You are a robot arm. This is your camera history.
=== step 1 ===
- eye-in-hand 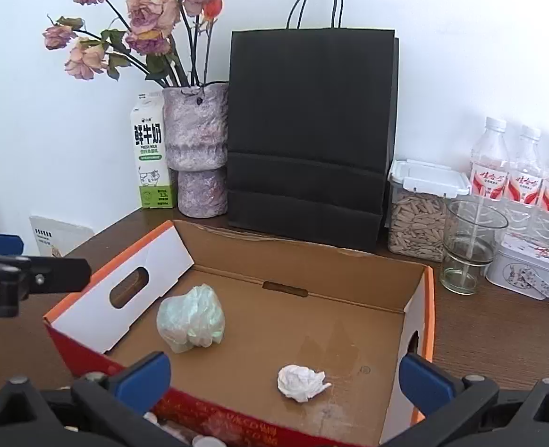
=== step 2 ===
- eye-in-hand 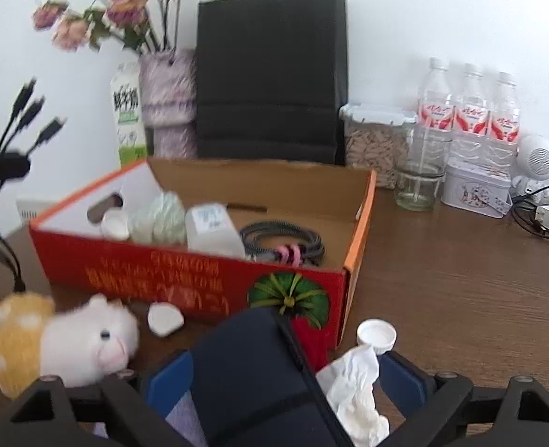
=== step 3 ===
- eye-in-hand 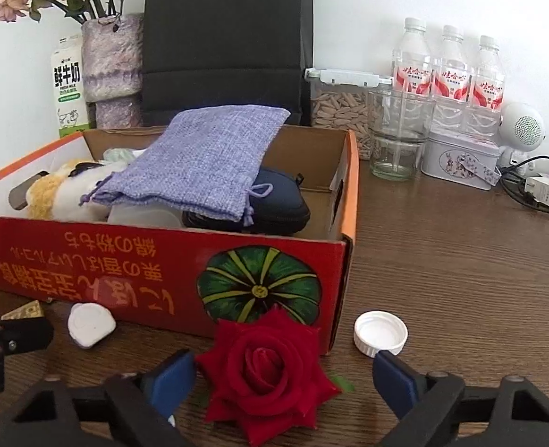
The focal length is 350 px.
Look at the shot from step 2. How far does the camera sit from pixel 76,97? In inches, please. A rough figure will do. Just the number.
33

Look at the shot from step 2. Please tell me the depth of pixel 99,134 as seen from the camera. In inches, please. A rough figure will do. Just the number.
34

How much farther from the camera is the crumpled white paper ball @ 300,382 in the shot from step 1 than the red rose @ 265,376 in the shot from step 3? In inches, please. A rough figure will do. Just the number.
6

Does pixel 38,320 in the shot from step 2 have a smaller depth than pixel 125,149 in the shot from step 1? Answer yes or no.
Yes.

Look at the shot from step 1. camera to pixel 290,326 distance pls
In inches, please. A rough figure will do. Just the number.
15

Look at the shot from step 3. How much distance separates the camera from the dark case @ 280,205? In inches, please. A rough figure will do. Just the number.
8

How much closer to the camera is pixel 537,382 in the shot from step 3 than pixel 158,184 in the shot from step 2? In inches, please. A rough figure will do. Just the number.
15

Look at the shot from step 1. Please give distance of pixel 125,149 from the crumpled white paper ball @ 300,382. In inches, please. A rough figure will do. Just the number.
29

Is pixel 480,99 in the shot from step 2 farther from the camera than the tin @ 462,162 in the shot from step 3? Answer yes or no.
Yes.

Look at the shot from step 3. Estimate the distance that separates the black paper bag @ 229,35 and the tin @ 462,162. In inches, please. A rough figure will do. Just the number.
15

